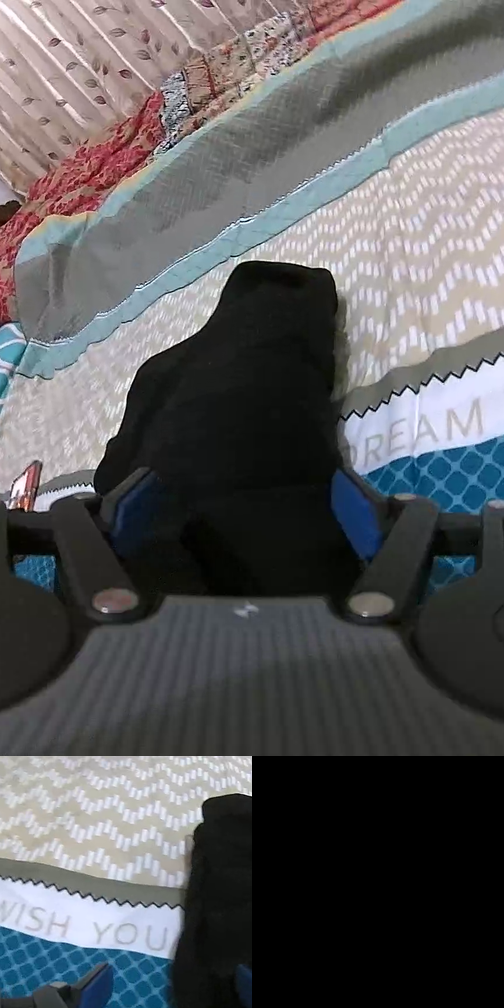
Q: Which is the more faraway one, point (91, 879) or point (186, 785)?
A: point (186, 785)
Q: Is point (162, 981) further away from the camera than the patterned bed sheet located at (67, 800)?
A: No.
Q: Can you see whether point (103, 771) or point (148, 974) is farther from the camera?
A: The farther one is point (103, 771).
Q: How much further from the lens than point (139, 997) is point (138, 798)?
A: Looks like 114 millimeters.
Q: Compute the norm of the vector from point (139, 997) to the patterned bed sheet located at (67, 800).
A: Approximately 198 millimeters.
